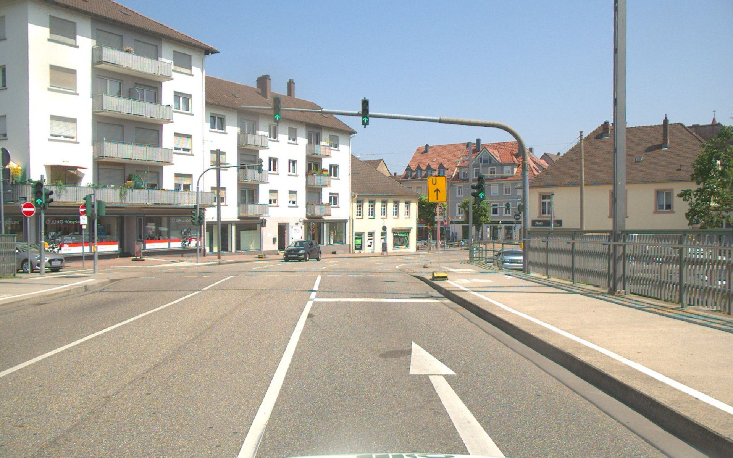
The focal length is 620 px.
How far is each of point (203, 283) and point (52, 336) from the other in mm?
9372

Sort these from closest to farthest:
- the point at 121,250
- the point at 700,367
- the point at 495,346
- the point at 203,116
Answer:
the point at 700,367, the point at 495,346, the point at 121,250, the point at 203,116

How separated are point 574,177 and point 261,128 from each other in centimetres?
2831

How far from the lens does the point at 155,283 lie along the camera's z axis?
61.6 feet

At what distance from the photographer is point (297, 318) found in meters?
10.8

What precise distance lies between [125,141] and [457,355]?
1516 inches

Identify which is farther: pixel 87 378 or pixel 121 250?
pixel 121 250

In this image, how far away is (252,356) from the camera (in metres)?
7.48

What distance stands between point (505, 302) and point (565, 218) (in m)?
46.0

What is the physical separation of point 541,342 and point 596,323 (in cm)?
151

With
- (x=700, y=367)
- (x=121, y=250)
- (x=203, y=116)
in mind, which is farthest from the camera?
(x=203, y=116)

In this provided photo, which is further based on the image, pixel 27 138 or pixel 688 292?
pixel 27 138

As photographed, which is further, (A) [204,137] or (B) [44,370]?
(A) [204,137]

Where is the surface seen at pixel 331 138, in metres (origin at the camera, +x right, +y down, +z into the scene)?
(-4.24, -8.52, 63.66)

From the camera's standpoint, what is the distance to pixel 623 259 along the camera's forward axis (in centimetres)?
1291

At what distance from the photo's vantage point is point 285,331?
9384 mm

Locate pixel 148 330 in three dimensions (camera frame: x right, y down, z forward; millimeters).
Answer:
(-3432, 1536, 9454)

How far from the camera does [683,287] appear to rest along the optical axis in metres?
10.6

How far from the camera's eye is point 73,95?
38065mm

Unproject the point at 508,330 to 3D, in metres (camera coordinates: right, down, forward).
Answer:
(2.14, 1.58, 9.69)

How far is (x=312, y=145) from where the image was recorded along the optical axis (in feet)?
195

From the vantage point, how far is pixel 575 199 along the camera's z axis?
55.0 m

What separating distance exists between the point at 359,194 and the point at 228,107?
20.5m
